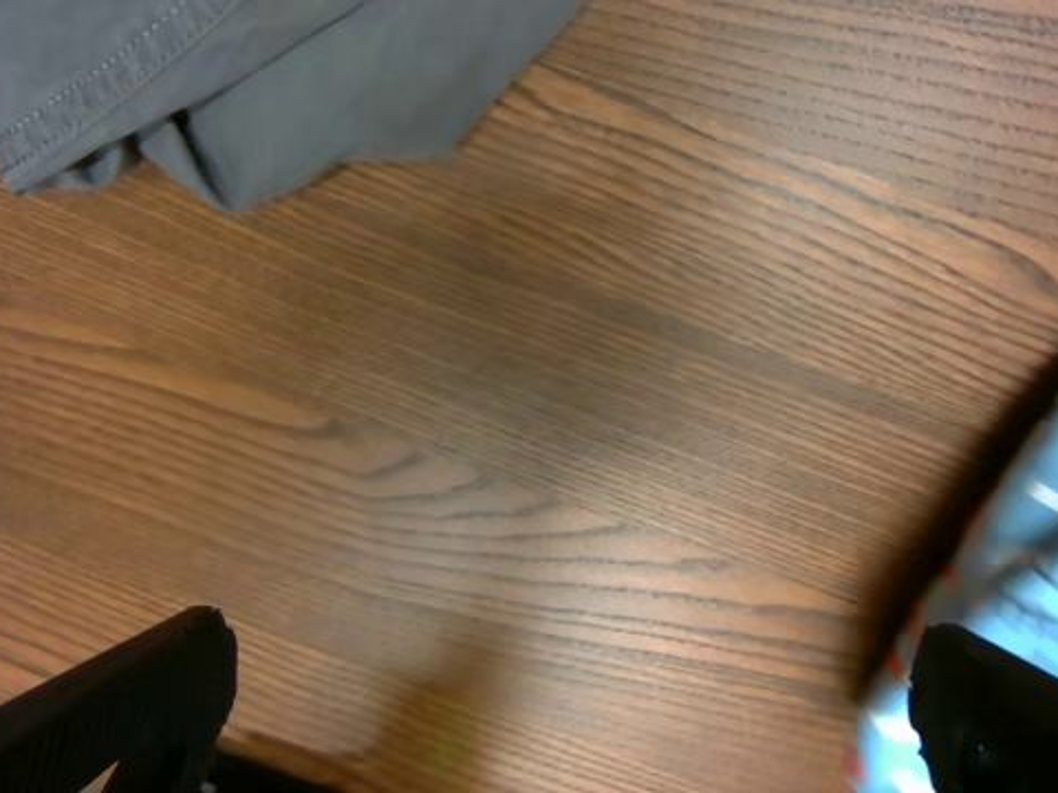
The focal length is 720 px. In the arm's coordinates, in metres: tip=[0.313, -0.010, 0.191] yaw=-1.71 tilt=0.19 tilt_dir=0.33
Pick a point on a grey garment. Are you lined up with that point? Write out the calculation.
Grey garment: at (254, 91)
Spot straight below the gripper: (620, 341)
Gap right in the image ≈ -0.107 m
Gap up in the image ≈ 0.085 m
Image right, in the arm's axes = (cos(yaw), sin(yaw)) = (cos(-1.71), sin(-1.71)) = (-0.139, -0.990)
Image up, in the arm's axes = (-sin(yaw), cos(yaw)) = (0.990, -0.139)
Move = gap right × image right + gap up × image up = -0.107 × (-0.139, -0.990) + 0.085 × (0.990, -0.139) = (0.099, 0.094) m
New position = tip + move = (0.313, -0.010) + (0.099, 0.094) = (0.412, 0.084) m
Length of the move = √(0.099² + 0.094²) = 0.137 m
Lined up (within 0.02 m)? 0.137 ≥ 0.02, so no
